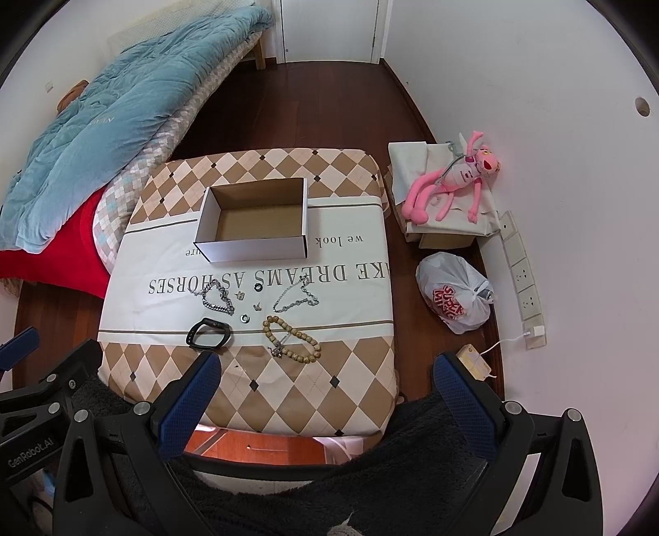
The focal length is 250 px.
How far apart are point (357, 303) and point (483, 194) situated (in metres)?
0.690

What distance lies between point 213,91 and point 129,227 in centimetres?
81.9

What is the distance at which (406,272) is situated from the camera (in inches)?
35.86

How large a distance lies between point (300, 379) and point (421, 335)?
1.970 ft

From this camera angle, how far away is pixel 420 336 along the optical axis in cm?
82.3

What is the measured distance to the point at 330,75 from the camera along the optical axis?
5.047 ft

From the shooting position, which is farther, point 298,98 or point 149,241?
point 298,98

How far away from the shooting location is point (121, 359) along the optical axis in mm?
344

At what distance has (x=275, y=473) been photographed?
0.323m

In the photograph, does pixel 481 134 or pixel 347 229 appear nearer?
pixel 347 229

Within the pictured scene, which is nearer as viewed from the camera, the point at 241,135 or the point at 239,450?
the point at 239,450

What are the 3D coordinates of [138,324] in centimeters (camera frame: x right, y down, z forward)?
(-35.1, 8.2, 37.2)

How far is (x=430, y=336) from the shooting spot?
824mm

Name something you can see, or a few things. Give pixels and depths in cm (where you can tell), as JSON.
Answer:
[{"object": "wooden bead bracelet", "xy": [292, 337]}, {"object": "empty white cardboard box", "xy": [255, 224], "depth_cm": 44.8}, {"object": "black band", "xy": [207, 334]}, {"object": "pink plush toy", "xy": [453, 181], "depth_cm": 76.8}, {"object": "white bag", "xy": [457, 297], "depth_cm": 68.0}, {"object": "thick silver chain", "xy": [214, 298]}]

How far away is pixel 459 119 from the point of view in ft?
2.710

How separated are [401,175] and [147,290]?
85.6 centimetres

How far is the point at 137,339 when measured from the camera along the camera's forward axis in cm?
36.1

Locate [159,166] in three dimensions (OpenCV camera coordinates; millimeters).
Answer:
(-452, -307, 524)
